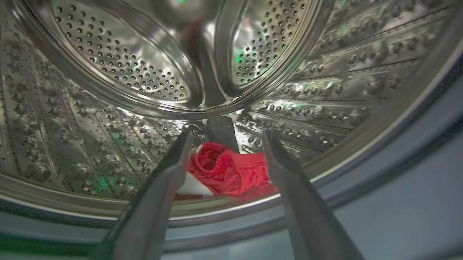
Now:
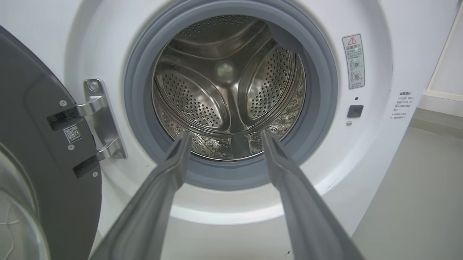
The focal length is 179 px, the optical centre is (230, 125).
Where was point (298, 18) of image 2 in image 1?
out of view
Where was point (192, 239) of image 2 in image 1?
out of view
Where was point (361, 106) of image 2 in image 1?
out of view
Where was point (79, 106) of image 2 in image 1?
out of view
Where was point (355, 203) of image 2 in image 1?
out of view
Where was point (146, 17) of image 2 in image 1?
out of view
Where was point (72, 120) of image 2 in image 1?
out of view
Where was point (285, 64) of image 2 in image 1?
out of view
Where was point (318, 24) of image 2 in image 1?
out of view
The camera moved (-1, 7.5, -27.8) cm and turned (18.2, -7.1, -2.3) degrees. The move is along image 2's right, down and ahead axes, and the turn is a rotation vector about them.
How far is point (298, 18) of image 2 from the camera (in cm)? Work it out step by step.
In image 1: out of view, so can't triangulate
Depth by eye ≈ 23.0 cm
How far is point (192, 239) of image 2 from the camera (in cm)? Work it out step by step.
In image 1: out of view, so can't triangulate
Depth by eye ≈ 41.5 cm
